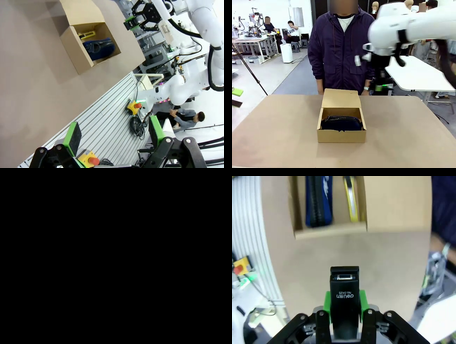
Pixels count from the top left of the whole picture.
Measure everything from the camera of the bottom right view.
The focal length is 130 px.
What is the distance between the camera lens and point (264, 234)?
48.8cm

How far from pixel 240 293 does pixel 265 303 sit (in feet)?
0.59

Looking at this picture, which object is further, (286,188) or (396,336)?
(286,188)

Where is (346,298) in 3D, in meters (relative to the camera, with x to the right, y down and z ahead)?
(0.003, 0.034, 0.116)

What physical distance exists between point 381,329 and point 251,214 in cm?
64.0

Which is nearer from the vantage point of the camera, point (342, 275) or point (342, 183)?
point (342, 275)

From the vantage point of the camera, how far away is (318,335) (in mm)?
78

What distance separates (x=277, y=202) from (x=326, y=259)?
0.815ft

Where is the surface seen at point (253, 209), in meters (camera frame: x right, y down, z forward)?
(-0.415, -0.243, 0.436)

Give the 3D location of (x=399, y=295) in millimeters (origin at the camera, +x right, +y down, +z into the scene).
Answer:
(231, 141, 491)

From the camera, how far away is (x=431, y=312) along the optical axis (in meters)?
0.57

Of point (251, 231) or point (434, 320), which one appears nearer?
point (251, 231)

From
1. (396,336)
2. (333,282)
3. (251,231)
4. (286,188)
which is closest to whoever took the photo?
(396,336)

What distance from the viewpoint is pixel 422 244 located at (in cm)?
41.2

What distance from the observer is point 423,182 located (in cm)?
24.7

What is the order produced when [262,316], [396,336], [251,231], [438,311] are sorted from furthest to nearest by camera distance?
[262,316], [438,311], [251,231], [396,336]

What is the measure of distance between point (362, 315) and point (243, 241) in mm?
657

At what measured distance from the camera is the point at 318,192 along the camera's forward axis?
0.800 feet

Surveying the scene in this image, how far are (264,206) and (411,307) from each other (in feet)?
2.40

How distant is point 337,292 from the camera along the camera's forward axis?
11.6 centimetres

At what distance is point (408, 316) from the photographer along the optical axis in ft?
1.81

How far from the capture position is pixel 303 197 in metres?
0.33

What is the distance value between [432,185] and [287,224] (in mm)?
545
